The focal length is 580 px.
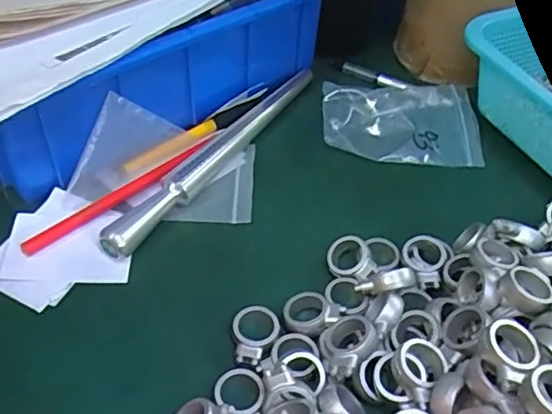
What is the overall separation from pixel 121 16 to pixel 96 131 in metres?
0.08

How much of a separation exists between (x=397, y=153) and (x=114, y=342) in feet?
0.79

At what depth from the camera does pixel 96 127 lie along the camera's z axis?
0.37 metres

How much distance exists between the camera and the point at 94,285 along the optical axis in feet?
1.14

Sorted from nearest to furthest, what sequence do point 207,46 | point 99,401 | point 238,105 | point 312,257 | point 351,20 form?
point 99,401 → point 312,257 → point 207,46 → point 238,105 → point 351,20

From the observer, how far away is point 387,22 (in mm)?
518

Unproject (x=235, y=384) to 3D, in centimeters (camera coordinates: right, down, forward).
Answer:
(-2.1, 9.1, 29.4)

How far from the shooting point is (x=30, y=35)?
1.212 feet

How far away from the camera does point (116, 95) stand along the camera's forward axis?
14.64 inches

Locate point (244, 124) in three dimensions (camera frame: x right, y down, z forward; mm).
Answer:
(-24, -61, 429)

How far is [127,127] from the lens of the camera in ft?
1.29

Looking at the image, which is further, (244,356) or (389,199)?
(389,199)

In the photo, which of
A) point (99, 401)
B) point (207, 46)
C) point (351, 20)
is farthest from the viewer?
point (351, 20)

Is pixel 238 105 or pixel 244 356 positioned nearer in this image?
pixel 244 356

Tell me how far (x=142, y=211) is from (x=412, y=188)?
0.19m

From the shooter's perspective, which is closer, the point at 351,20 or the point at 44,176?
the point at 44,176

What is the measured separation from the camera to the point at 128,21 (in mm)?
381

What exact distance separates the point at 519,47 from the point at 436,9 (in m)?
0.07

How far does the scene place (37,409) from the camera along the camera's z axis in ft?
0.94

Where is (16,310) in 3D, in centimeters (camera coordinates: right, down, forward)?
(-15.0, 6.0, 33.3)

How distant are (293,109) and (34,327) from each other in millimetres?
254

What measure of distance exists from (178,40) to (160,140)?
0.07 meters

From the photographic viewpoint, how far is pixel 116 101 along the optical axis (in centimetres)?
37.5
